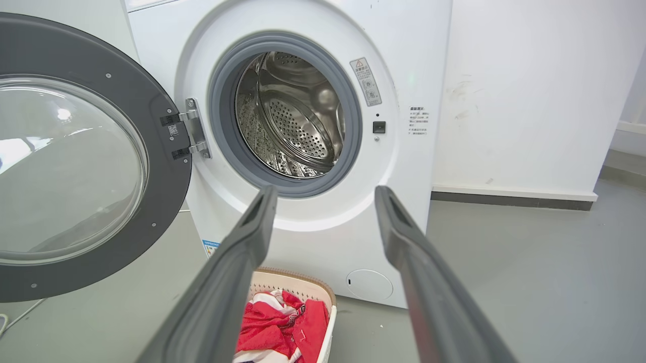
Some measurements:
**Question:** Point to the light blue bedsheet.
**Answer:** I can't find the light blue bedsheet in this picture.

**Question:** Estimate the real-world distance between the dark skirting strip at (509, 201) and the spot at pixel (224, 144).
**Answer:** 42.9 inches

